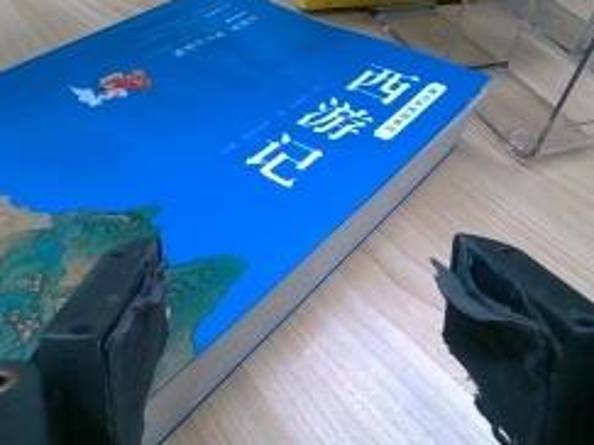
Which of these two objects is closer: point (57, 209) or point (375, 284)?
point (57, 209)

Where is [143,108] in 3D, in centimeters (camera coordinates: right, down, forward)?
(-6.5, -4.8, 22.0)

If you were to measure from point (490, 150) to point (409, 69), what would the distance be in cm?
6.5

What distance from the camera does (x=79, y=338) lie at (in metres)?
0.065

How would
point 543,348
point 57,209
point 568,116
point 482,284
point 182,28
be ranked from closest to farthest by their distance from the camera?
1. point 543,348
2. point 482,284
3. point 57,209
4. point 182,28
5. point 568,116

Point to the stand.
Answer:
(580,67)

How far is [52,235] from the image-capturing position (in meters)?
0.168

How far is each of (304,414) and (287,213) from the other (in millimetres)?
66

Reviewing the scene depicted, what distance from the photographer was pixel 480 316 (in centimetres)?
8.7

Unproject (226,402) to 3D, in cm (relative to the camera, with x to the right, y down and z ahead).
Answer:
(-2.3, 5.8, 16.9)

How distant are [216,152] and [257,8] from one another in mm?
122

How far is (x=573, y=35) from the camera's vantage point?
1.196 feet

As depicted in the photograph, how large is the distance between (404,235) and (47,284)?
141 millimetres

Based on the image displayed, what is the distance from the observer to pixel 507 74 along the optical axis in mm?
325

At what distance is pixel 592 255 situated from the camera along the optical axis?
0.754 feet

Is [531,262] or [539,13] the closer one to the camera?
[531,262]

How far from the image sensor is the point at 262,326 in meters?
0.175

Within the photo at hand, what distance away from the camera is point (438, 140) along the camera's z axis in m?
0.223
